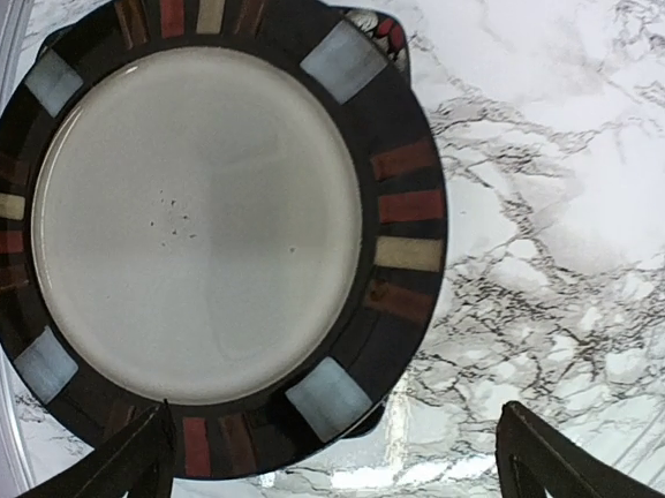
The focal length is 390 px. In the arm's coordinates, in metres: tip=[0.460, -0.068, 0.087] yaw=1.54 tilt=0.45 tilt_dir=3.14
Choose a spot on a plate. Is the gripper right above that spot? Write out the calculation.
Plate: pixel (212, 220)
Where the gripper would land: (336, 365)
Offset right in the image ≈ -0.052 m
Offset up in the image ≈ 0.059 m
Image right, in the arm's axes = (cos(yaw), sin(yaw)) = (cos(1.54), sin(1.54)) = (0.031, 1.000)
Image up, in the arm's axes = (-sin(yaw), cos(yaw)) = (-1.000, 0.031)
Move = offset right × image right + offset up × image up = -0.052 × (0.031, 1.000) + 0.059 × (-1.000, 0.031) = (-0.061, -0.050) m
Goal = tip + move = (0.460, -0.068) + (-0.061, -0.050) = (0.399, -0.118) m
Distance to move = √((-0.061)² + (-0.050)²) = 0.079 m
Lined up (within 0.02 m)? 0.079 ≥ 0.02, so no
